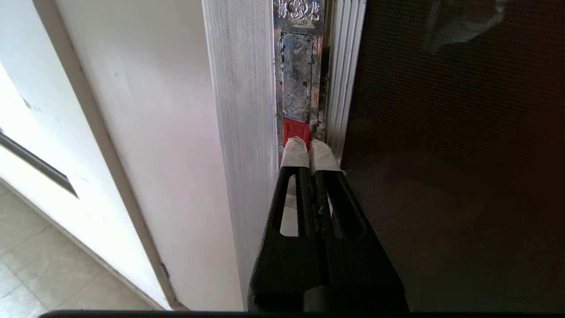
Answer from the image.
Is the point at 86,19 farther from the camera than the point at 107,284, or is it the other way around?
the point at 107,284
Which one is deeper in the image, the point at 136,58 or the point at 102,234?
the point at 102,234
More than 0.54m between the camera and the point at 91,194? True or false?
true
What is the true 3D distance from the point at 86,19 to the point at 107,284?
1.473m
